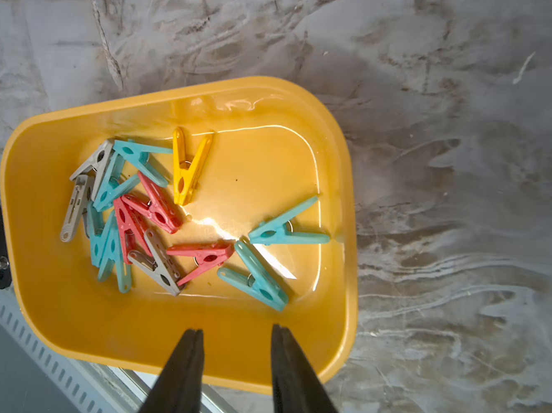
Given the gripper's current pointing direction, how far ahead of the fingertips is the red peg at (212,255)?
11.4 cm
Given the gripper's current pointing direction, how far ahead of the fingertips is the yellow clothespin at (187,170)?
13.5 cm
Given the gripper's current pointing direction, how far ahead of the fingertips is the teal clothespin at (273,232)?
10.5 cm
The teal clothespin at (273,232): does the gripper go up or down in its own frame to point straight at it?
Down
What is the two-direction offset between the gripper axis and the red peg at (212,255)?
Left by 2.3 cm and down by 6.0 cm
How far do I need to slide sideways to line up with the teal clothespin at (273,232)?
Right by 2.4 cm
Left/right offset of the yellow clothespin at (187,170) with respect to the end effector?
Left by 4.1 cm
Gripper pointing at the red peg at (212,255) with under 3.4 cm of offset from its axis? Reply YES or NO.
NO
